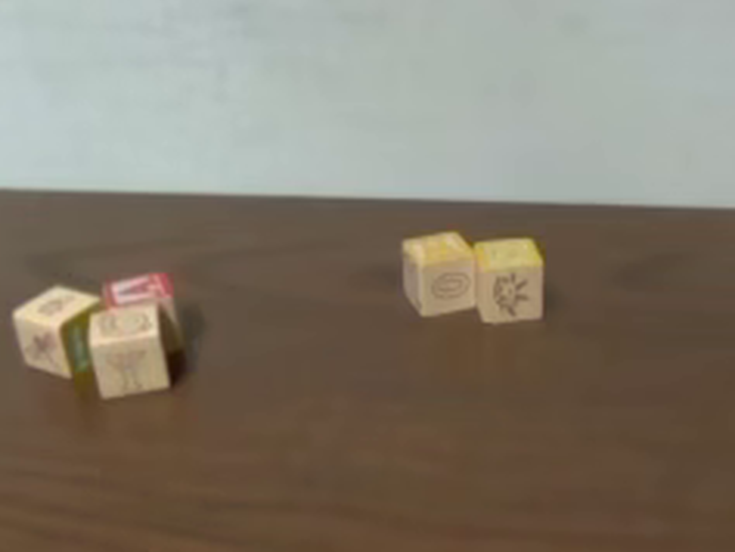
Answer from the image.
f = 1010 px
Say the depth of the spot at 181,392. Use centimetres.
Its depth is about 44.1 centimetres.
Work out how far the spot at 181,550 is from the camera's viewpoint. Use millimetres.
The depth is 353 millimetres.
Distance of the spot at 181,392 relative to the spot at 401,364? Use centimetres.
I get 9.6 centimetres.
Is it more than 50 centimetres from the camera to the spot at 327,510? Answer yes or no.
no
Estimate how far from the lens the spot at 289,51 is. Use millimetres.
Maybe 584 millimetres.
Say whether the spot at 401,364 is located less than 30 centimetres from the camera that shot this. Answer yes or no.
no
